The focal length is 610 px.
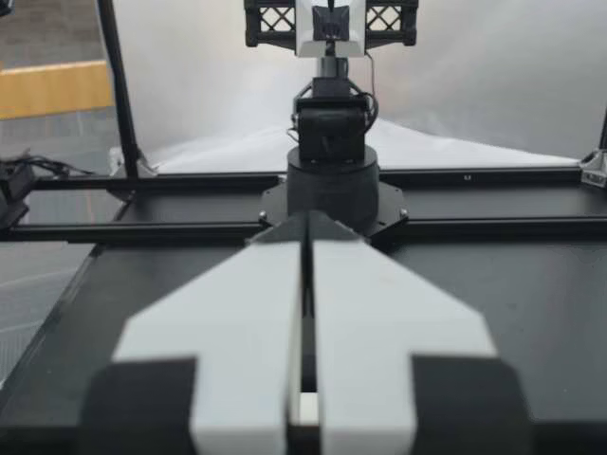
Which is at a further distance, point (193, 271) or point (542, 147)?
point (542, 147)

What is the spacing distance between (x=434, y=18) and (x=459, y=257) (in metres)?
0.570

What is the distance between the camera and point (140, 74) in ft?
3.439

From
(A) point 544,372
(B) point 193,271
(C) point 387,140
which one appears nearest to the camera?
(A) point 544,372

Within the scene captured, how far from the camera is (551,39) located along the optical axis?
1.039m

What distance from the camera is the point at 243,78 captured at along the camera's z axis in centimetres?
112.4

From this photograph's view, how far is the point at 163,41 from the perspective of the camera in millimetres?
1041

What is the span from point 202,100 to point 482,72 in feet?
1.712

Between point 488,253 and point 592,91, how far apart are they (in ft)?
1.536

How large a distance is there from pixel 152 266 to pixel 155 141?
0.426m

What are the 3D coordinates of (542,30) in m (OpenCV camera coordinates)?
(0.417, -0.356, 1.042)

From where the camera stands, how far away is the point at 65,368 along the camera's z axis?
58.1 centimetres

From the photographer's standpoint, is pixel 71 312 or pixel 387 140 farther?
pixel 387 140

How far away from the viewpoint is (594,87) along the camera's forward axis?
3.392 ft

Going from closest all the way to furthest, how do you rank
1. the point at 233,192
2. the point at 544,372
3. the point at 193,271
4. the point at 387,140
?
the point at 544,372
the point at 193,271
the point at 233,192
the point at 387,140

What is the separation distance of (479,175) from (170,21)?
22.79 inches

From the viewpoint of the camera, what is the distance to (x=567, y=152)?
1.103m

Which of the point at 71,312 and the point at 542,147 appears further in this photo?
the point at 542,147

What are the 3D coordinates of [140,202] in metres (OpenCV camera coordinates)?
(-0.247, -0.052, 0.933)

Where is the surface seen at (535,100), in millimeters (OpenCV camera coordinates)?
(427, -247, 1097)

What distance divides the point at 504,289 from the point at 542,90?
1.799 feet

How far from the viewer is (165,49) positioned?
1049 mm

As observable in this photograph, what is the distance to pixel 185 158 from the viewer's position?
109.4cm
